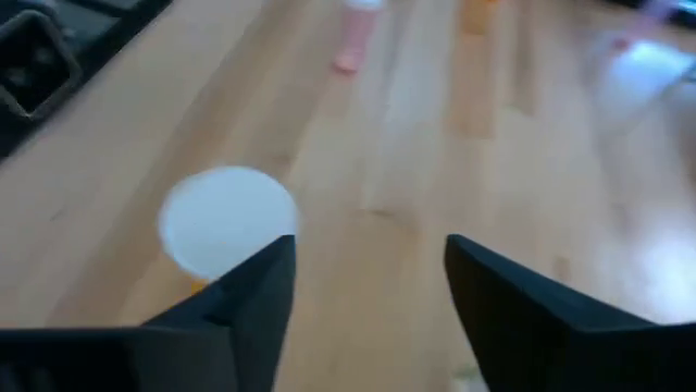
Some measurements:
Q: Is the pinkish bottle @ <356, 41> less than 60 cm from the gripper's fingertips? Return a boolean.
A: true
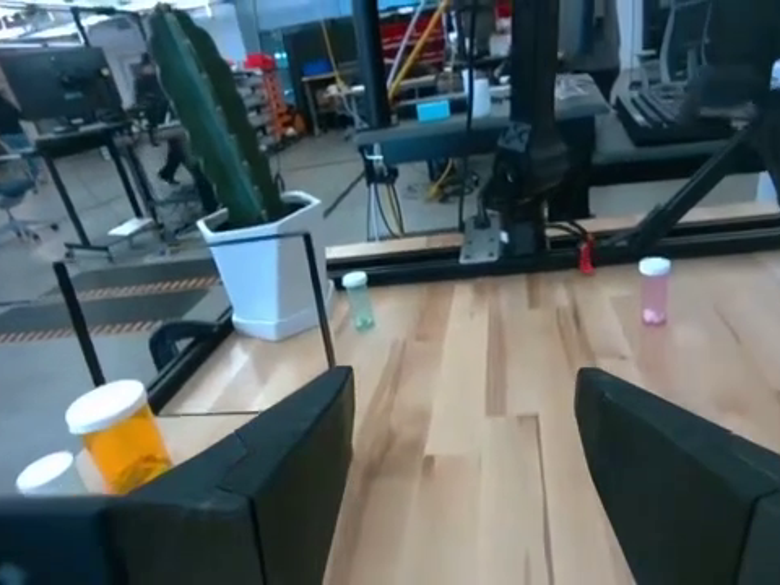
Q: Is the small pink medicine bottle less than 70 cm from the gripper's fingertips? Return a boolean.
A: true
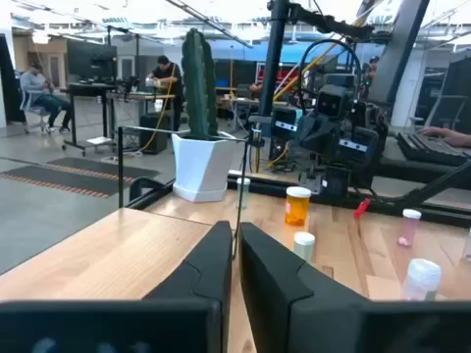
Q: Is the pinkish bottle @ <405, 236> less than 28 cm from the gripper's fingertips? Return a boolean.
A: false
